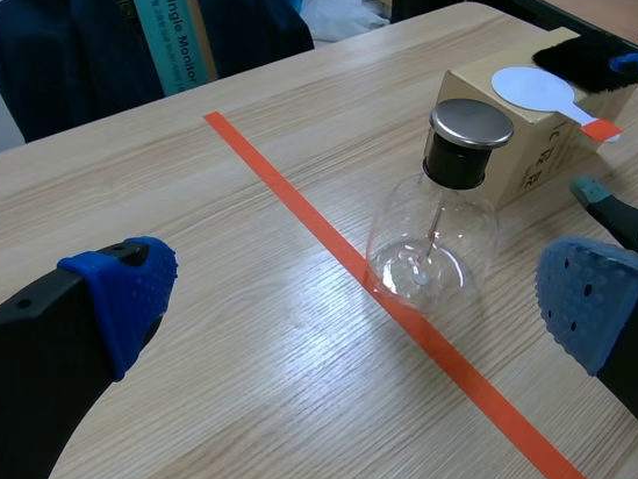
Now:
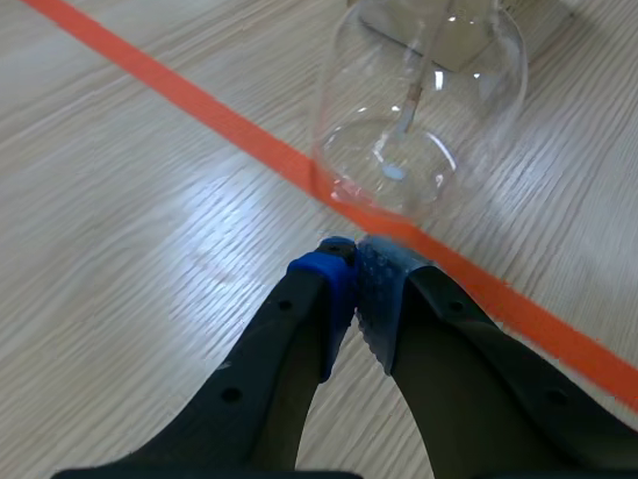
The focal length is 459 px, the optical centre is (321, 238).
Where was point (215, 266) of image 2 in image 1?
[294, 317]
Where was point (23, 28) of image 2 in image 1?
[218, 153]
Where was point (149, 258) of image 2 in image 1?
[259, 305]
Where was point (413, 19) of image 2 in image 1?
[421, 201]
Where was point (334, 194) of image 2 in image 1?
[376, 288]
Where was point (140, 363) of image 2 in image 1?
[242, 361]
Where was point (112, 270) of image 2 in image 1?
[238, 308]
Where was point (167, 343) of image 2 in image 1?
[258, 354]
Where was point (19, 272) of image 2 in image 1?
[192, 299]
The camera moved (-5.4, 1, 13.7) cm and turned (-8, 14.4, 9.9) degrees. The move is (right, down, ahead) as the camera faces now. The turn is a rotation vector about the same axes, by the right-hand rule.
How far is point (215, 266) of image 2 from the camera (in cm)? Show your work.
In image 1: (294, 317)
Lens distortion: small
Corrected for the turn = (294, 317) rotated by (8, -14.4, -9.9) degrees = (185, 268)
Parallax in x = 185 - 215 = -30 px
Pixels from centre = 185 - 321 = -136 px
Depth = (focal length * move right - pixels from centre * move ahead) / parallax = (459 * (-5.4) - (-136) * 13.7) / (-30) = (-2478.6 - (-1863.2)) / (-30) = -615.4 / (-30) = 20.5 cm
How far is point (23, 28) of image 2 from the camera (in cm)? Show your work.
In image 1: (218, 153)
Lens distortion: small
Corrected for the turn = (218, 153) rotated by (8, -14.4, -9.9) degrees = (59, 105)
Parallax in y = 105 - 28 = 77 px
Pixels from centre = 105 - 238 = -133 px
Depth = (focal length * move down - pixels from centre * move ahead) / parallax = (459 * 1 - (-133) * 13.7) / 77 = (459 - (-1822.1)) / 77 = 2281.1 / 77 = 29.6 cm
